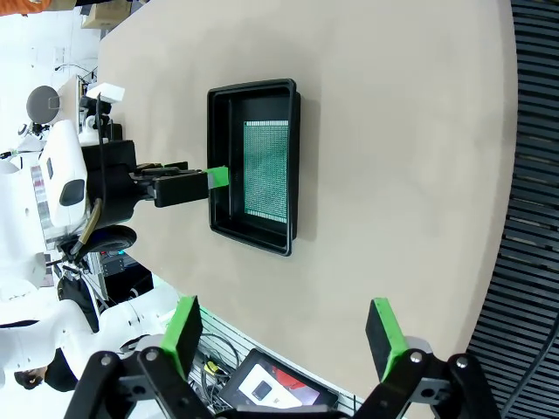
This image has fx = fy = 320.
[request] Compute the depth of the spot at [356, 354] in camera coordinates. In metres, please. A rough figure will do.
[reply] 0.34 metres
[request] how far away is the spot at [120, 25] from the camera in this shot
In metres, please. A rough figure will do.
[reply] 0.58 metres
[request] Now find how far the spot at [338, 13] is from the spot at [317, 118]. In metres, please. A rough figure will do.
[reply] 0.12 metres
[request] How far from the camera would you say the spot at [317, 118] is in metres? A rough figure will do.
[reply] 0.31 metres
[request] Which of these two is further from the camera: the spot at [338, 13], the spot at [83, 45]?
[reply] the spot at [83, 45]
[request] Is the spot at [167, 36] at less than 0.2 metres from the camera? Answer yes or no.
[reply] no
